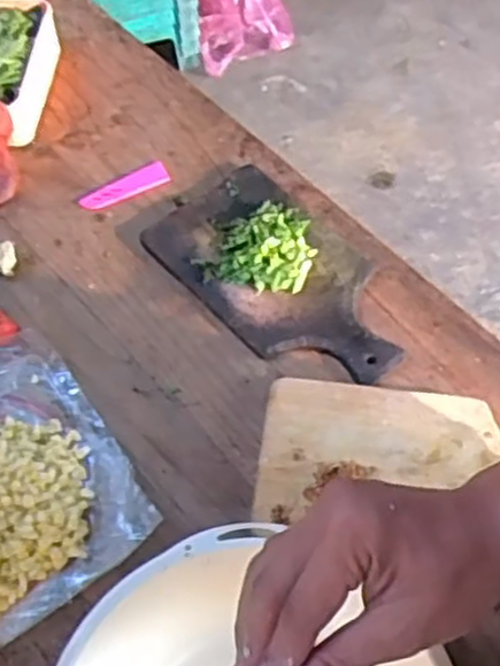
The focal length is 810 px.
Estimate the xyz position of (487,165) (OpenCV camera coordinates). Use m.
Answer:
(0.550, -0.384, 1.912)

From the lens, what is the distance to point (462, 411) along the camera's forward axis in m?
0.654

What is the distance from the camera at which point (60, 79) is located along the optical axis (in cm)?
91.9

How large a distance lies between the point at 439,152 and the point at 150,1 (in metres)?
0.748

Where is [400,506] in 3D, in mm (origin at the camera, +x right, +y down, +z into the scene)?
(65, 75, 341)

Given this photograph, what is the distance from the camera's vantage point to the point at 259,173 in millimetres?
810

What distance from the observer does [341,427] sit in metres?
0.648

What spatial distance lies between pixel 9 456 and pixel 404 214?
135.0 centimetres

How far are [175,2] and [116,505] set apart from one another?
1.622 meters

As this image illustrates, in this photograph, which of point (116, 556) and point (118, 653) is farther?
point (116, 556)

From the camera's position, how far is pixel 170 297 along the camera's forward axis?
74.1cm

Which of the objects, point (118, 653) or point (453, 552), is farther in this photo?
point (118, 653)

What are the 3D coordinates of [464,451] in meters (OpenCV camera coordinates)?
(0.170, 0.094, 0.631)

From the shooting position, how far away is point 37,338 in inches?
27.67

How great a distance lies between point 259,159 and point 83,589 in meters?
0.454

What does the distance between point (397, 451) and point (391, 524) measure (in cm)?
30.6

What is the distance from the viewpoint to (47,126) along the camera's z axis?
88.6cm

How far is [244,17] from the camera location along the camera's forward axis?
2.131 metres

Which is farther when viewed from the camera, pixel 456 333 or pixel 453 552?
pixel 456 333

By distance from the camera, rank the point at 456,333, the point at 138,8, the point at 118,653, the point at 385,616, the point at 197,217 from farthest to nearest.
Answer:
1. the point at 138,8
2. the point at 197,217
3. the point at 456,333
4. the point at 118,653
5. the point at 385,616

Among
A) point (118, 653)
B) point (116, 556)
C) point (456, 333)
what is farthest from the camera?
point (456, 333)

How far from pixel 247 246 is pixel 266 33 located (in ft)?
5.038

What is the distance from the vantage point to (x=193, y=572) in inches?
20.38
